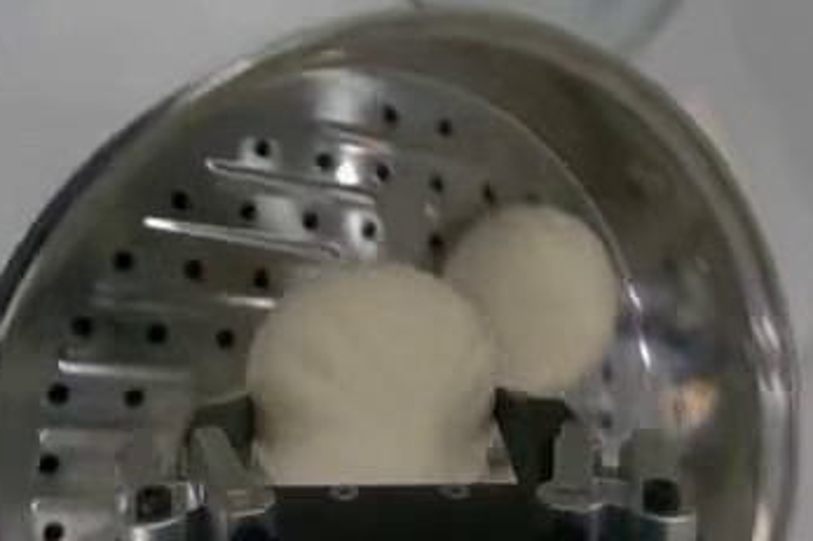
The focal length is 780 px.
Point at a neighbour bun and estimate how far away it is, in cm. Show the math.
Location: (533, 284)
Edges: (496, 208), (585, 373)
Size in pixels = √((585 − 496)² + (373 − 208)²) = 187 px
Actual size ≈ 7.1 cm
Distance = focal length × actual size ÷ size in pixels = 780 × 7.1 ÷ 187 = 29.6 cm
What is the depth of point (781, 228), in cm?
57.7
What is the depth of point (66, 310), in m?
0.249
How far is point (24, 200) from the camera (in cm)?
38.8
